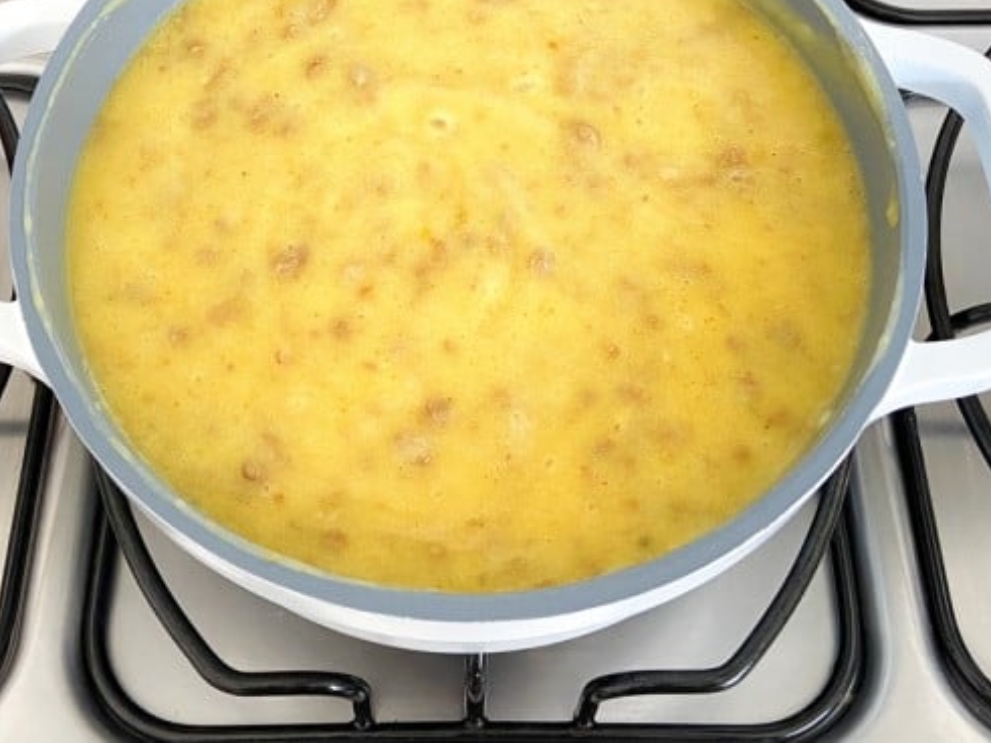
Estimate the distance that separates the pot rim located at <430, 600> and the cooked food in pot located at <467, 247>.
13.0 cm.
Which one is closer to the lens, the cooked food in pot located at <467, 247> or the pot rim located at <430, 600>, in this image?
The pot rim.
